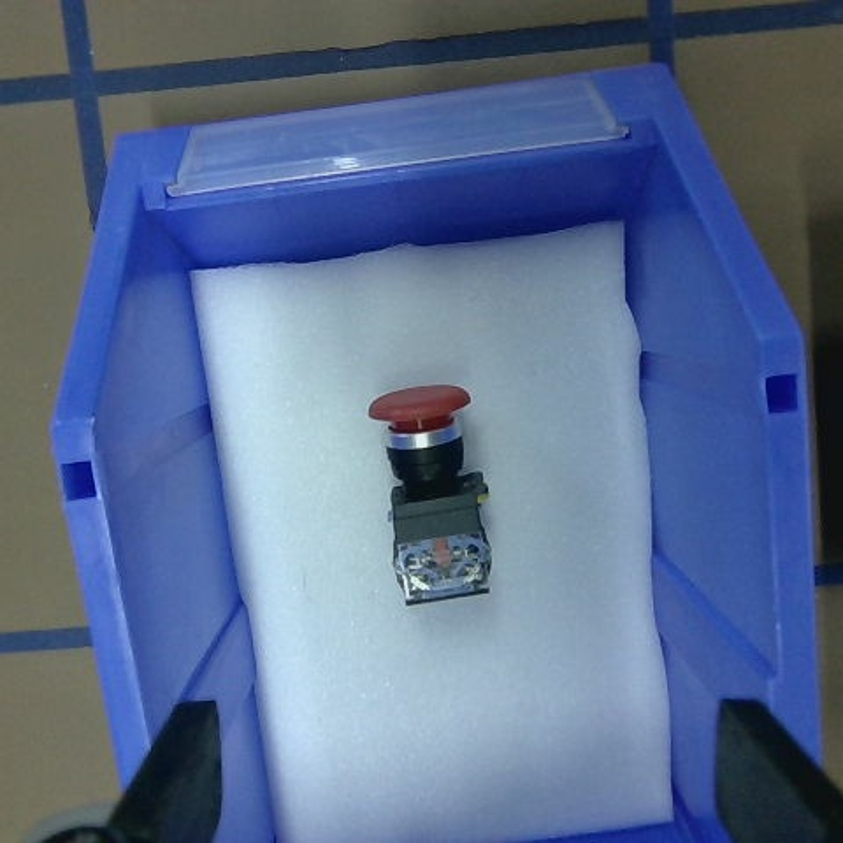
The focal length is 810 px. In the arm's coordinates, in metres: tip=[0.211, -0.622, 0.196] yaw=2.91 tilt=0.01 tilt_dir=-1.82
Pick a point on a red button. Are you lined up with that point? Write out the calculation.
Red button: pixel (417, 408)
Going straight down, the gripper lands at: (448, 538)
Error right in the image ≈ -0.011 m
Error up in the image ≈ 0.050 m
Image right, in the arm's axes = (cos(yaw), sin(yaw)) = (cos(2.91), sin(2.91)) = (-0.973, 0.230)
Image up, in the arm's axes = (-sin(yaw), cos(yaw)) = (-0.230, -0.973)
Move = error right * image right + error up * image up = -0.011 * (-0.973, 0.230) + 0.050 * (-0.230, -0.973) = (-0.001, -0.051) m
New position = tip + move = (0.211, -0.622) + (-0.001, -0.051) = (0.210, -0.673) m
Length of the move = sqrt((-0.001)^2 + (-0.051)^2) = 0.051 m
Lined up (within 0.02 m)? 0.051 >= 0.02, so no
